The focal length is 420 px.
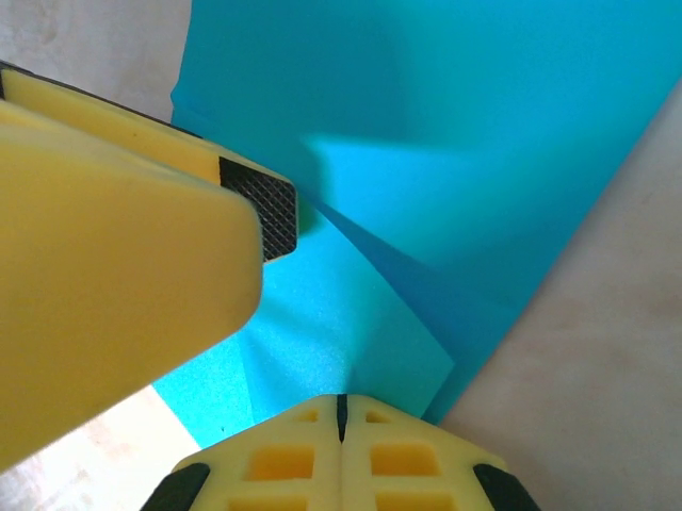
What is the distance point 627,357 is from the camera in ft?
0.202

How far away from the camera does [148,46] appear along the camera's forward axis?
0.112 metres

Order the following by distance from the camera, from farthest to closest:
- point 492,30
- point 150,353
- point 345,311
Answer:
point 345,311
point 492,30
point 150,353

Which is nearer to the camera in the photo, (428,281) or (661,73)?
(661,73)

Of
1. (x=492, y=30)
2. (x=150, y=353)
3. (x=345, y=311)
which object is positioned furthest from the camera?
(x=345, y=311)

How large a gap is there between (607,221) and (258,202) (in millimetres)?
60

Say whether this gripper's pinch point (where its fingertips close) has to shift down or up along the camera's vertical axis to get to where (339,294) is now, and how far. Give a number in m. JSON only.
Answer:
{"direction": "up", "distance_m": 0.028}

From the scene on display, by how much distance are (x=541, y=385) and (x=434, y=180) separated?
0.039 m

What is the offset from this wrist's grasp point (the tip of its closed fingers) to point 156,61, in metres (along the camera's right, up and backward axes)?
(-0.050, 0.089, -0.018)

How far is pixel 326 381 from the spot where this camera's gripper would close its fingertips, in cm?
0.9

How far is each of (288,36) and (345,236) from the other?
4.3 centimetres

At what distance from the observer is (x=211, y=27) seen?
97 millimetres

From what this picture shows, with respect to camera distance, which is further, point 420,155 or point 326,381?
point 326,381

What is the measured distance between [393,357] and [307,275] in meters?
0.026

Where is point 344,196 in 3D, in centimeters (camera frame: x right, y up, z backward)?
(0.1, 1.3, -8.4)

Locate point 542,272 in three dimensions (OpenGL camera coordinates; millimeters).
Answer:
(32, -2, -66)

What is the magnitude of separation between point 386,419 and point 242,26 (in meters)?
0.088

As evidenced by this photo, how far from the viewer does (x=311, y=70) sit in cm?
8.3

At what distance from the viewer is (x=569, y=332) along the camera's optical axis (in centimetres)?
6.5

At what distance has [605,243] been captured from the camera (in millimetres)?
60

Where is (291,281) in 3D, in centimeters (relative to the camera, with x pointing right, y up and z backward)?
(-1.1, -0.5, -9.6)

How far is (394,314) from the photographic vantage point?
0.082m

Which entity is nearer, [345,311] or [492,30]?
[492,30]

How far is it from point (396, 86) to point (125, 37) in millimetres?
89

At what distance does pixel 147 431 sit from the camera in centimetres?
15.6

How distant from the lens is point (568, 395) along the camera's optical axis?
6.7 cm

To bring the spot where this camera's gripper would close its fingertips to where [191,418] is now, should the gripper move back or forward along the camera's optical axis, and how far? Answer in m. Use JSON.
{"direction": "forward", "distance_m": 0.041}
